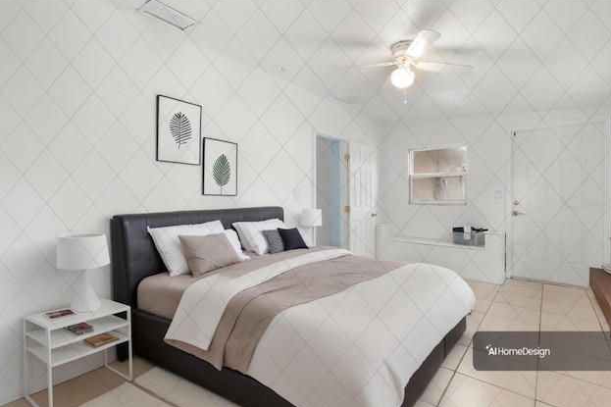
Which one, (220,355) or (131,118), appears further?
(131,118)

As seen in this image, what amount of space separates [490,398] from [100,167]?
290 cm

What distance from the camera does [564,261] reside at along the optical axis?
4555mm

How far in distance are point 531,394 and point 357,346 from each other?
134 cm

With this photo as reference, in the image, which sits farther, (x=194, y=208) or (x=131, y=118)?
(x=194, y=208)

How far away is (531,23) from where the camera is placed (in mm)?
2443

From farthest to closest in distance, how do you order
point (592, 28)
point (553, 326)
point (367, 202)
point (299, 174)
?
point (367, 202), point (299, 174), point (553, 326), point (592, 28)

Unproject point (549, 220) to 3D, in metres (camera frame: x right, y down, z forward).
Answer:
(3.26, 0.22, 4.61)

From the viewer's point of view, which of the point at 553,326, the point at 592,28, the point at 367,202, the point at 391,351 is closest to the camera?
the point at 391,351

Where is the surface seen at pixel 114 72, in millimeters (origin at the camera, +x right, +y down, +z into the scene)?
(-1363, -937, 2464)

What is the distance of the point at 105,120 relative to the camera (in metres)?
2.42

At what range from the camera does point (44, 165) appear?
2.14 m

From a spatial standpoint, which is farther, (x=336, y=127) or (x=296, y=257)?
(x=336, y=127)

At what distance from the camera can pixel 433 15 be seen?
2382 millimetres

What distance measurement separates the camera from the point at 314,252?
10.3 feet

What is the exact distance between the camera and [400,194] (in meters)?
5.78

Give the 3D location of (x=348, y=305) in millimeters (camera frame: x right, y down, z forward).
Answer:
(235, 555, 1879)

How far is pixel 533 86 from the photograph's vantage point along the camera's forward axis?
3.73 m

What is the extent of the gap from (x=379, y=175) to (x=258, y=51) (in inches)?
131

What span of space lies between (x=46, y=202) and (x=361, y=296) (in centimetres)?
202

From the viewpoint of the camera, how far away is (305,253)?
10.2 feet

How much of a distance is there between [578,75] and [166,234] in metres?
4.01

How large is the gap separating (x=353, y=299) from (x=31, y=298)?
1928 mm
